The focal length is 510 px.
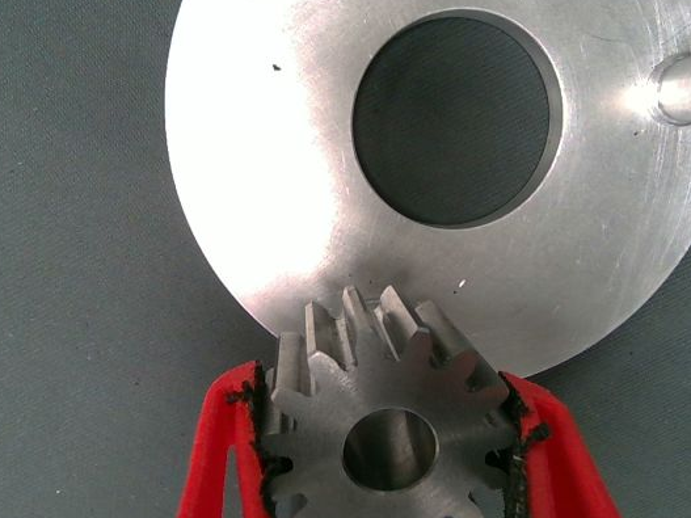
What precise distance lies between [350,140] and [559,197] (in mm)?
52

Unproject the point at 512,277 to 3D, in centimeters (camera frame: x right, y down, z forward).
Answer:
(4.1, 0.5, 12.8)

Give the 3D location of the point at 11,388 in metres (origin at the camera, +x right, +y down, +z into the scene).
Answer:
(-0.089, 0.035, 0.131)

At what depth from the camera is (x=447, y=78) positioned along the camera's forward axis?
122 millimetres

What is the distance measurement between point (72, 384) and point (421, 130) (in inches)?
4.41

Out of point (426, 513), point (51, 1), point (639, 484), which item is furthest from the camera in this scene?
point (639, 484)

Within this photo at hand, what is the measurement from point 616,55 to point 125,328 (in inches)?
5.34

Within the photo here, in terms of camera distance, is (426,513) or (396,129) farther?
(396,129)

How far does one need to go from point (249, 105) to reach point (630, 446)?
142 mm

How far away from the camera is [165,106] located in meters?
0.114

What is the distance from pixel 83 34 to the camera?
0.373 ft

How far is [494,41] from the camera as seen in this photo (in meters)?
0.121

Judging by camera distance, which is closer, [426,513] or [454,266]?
[426,513]

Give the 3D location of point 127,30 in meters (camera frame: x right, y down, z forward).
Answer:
(-0.050, -0.052, 0.114)

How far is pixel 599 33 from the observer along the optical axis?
116 mm

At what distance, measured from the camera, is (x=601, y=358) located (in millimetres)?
143

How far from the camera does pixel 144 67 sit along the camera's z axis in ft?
0.382

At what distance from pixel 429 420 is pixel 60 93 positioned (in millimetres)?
108

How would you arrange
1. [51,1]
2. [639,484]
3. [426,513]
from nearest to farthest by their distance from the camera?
[426,513] < [51,1] < [639,484]

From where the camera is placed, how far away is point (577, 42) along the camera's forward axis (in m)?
0.116

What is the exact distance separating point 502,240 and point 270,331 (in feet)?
0.202

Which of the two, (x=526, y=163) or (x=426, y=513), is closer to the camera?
(x=426, y=513)

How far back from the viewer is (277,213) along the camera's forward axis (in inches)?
4.76
